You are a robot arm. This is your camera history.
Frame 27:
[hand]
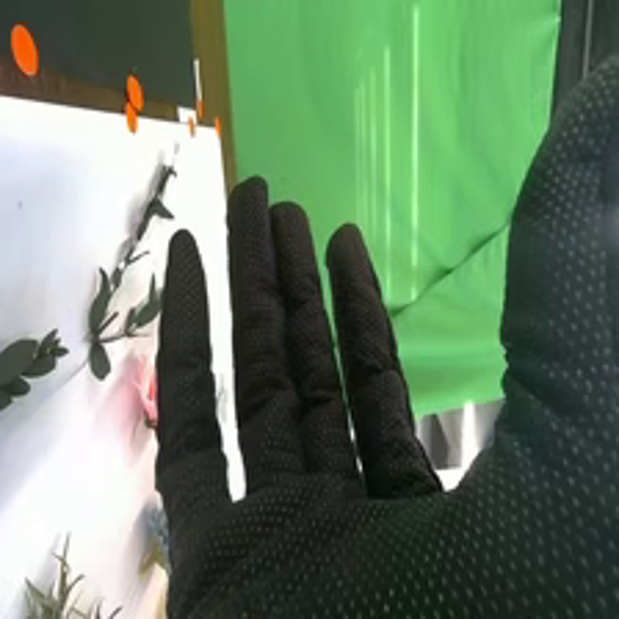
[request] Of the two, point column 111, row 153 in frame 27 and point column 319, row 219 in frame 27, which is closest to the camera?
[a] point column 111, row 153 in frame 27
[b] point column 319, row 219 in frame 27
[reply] [a] point column 111, row 153 in frame 27
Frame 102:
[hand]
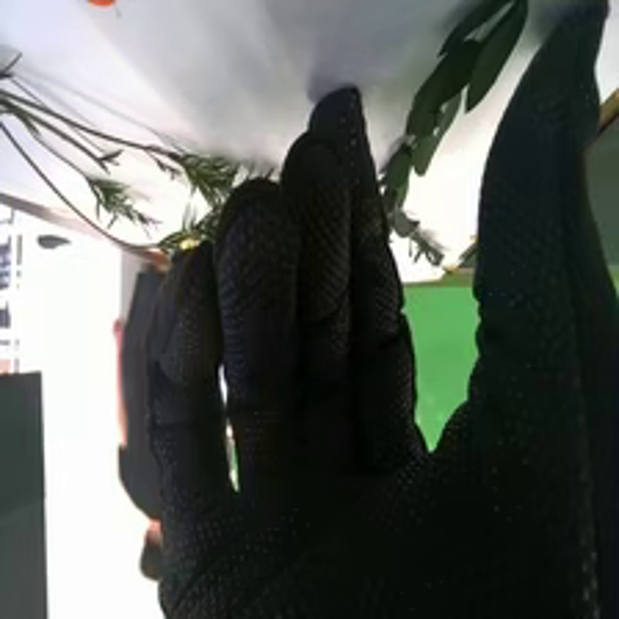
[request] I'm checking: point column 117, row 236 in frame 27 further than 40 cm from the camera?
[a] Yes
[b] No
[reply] [b] No
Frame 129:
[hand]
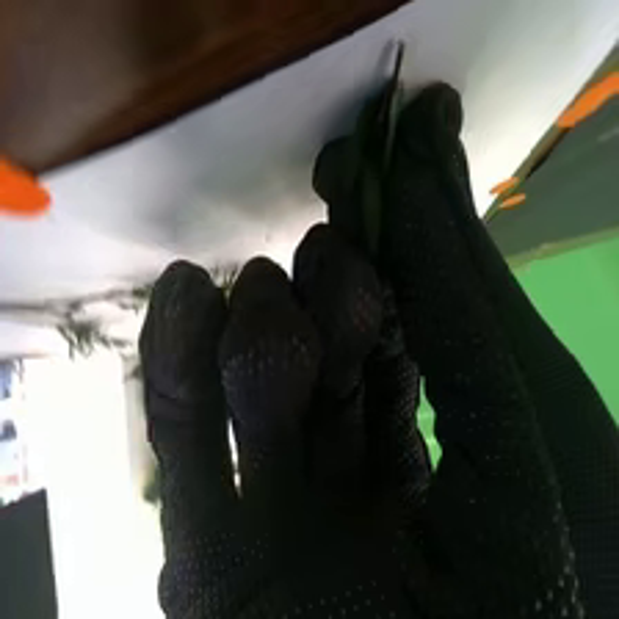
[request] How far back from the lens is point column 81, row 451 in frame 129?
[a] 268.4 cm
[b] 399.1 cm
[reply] [a] 268.4 cm
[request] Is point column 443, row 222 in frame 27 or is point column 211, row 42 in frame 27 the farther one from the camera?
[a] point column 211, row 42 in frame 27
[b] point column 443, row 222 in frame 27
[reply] [b] point column 443, row 222 in frame 27
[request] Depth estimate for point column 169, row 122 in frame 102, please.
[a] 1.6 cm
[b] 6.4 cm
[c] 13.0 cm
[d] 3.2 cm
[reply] [c] 13.0 cm
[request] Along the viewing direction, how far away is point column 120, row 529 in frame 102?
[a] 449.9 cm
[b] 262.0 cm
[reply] [b] 262.0 cm
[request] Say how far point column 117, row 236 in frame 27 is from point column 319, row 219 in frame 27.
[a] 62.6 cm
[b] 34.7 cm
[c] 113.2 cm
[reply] [c] 113.2 cm
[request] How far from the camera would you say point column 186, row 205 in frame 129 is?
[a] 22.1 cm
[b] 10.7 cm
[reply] [b] 10.7 cm
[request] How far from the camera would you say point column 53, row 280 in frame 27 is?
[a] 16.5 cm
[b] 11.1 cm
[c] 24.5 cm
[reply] [a] 16.5 cm
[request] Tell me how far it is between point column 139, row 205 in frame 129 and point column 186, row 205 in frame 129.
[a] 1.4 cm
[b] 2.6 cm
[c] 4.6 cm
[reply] [a] 1.4 cm
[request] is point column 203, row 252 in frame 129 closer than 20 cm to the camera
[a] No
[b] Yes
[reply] [b] Yes
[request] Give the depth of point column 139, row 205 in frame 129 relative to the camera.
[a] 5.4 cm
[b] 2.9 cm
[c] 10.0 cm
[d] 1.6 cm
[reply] [c] 10.0 cm
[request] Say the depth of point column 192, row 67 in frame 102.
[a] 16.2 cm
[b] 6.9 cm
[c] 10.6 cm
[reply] [c] 10.6 cm
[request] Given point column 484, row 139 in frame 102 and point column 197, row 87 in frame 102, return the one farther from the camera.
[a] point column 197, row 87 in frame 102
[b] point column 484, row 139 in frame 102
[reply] [b] point column 484, row 139 in frame 102
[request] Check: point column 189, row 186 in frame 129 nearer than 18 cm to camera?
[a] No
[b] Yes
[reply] [b] Yes
